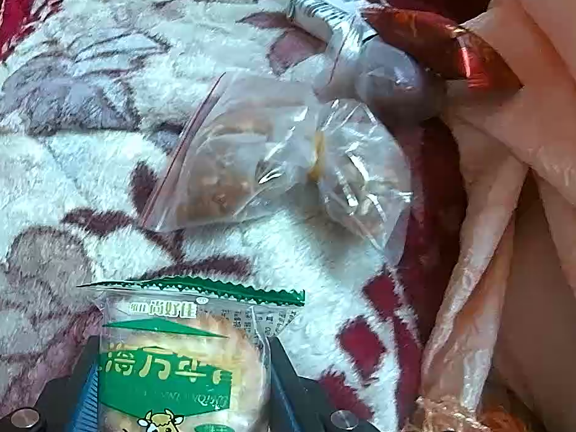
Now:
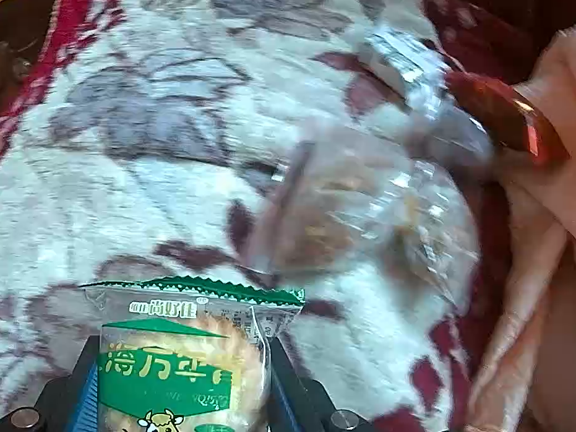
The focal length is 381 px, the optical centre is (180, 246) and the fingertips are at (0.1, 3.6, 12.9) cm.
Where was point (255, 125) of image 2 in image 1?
[164, 87]
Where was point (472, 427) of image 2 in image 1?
[425, 400]
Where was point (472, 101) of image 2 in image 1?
[396, 32]
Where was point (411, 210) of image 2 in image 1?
[320, 149]
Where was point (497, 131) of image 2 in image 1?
[428, 62]
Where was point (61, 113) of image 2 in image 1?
out of view
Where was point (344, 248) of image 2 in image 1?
[242, 195]
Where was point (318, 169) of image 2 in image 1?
[212, 116]
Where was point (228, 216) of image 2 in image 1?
[131, 178]
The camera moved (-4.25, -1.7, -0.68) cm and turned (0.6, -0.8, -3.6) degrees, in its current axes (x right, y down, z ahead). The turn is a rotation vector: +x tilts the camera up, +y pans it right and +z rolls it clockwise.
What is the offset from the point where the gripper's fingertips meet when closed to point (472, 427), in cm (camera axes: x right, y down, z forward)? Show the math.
Match in image 1: (425, 400)
Lens distortion: too large to triangulate
Depth by eye ~ 12.6 cm
Right of the camera ~ 13.9 cm
Down from the camera ~ 8.7 cm
From the fingertips = (right, down, depth) - fingertips = (13.9, 8.7, 12.6) - (0.1, 3.6, 12.9) = (13.8, 5.1, -0.3) cm
Would closing now pinch that exact spot? no
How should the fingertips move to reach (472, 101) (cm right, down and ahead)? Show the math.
Match in image 1: (396, 32)
Lens distortion: too large to triangulate
Depth by eye ~ 14.1 cm
Right of the camera ~ 14.9 cm
Down from the camera ~ -7.4 cm
From the fingertips = (right, down, depth) - fingertips = (14.9, -7.4, 14.1) - (0.1, 3.6, 12.9) = (14.8, -11.0, 1.2) cm
Would closing now pinch that exact spot? no
